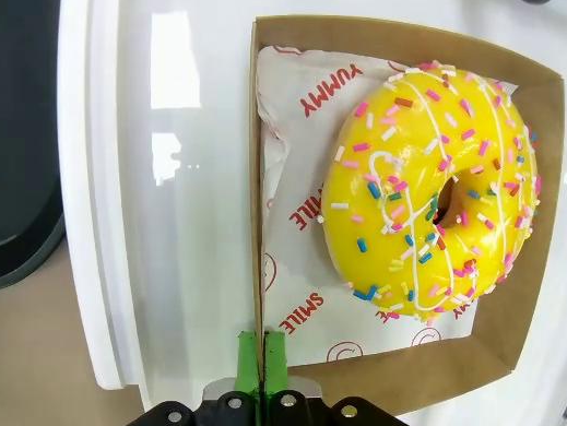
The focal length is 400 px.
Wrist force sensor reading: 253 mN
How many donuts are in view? Just one
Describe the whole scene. A yellow iced donut with white drizzle and sprinkles sits in a brown cardboard box lined with white paper printed in red. The box is on a shiny white surface, and a gripper with green fingertips is at the box's edge. Part of a dark object shows at the left.
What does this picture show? It shows a ring-shaped treat with glossy icing and colourful sprinkles, sitting on printed paper in an open cardboard box, with a gripper at the box's edge.
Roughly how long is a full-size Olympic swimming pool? An Olympic swimming pool is 50 metres long.
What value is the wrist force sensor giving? 253 mN
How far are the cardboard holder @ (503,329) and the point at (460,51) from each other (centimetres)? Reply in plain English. The vector from the cardboard holder @ (503,329) to the point at (460,51) has a length of 13.1 centimeters.
